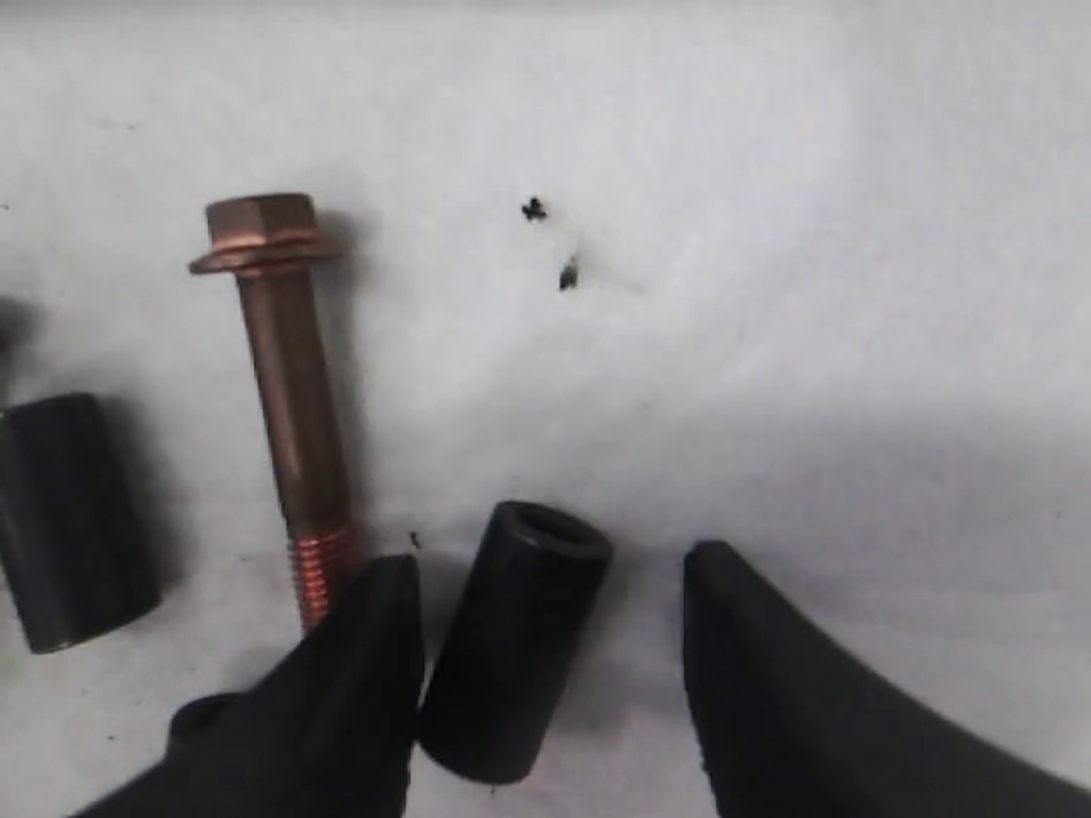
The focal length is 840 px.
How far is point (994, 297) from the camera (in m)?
0.117
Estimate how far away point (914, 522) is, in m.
0.120
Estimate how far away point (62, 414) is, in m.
0.120
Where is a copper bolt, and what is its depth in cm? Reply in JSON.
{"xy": [290, 409], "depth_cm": 11.9}
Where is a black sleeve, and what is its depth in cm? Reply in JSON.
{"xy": [510, 656], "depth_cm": 11.1}
